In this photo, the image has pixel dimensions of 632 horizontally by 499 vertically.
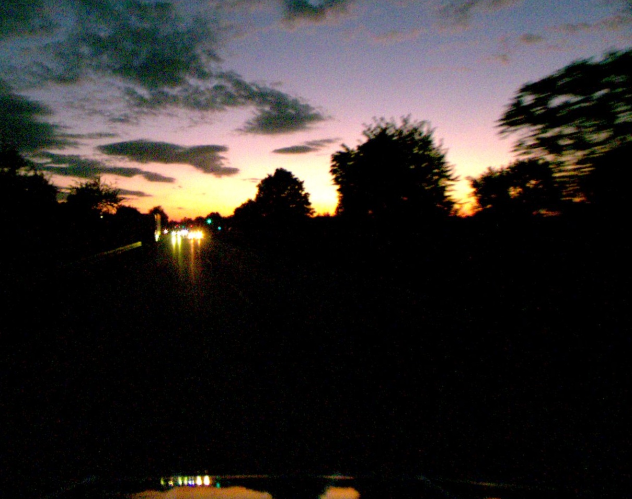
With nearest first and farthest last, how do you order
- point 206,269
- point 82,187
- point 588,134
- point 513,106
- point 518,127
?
1. point 206,269
2. point 588,134
3. point 513,106
4. point 518,127
5. point 82,187

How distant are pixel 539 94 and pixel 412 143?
16726 millimetres

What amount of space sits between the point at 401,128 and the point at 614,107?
20.0 m

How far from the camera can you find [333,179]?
5414 cm

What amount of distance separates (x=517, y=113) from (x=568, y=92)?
90.7 inches

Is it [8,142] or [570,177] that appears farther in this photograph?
[8,142]

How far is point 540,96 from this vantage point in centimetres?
3243

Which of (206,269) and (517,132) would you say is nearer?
(206,269)

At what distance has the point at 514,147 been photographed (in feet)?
111

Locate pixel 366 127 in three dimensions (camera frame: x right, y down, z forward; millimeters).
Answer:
(3668, -11237, 46276)

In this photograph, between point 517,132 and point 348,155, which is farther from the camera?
point 348,155

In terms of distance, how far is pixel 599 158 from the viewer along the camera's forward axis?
29223 mm

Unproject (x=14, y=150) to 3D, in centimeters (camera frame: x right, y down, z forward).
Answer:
(-3368, -1120, 4585)

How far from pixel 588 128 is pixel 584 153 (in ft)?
9.50

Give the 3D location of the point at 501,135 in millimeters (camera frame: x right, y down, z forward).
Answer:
(10056, -6947, 32687)

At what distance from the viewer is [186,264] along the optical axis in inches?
843

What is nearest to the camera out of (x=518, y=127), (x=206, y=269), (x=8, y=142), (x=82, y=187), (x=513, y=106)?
(x=206, y=269)

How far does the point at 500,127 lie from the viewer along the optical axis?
106 feet

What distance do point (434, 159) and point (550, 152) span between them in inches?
622

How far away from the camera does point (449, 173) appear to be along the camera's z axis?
154 ft

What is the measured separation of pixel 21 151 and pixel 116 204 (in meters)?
24.5

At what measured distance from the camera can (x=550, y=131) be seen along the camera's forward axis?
30.5 meters

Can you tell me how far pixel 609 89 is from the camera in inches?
1212
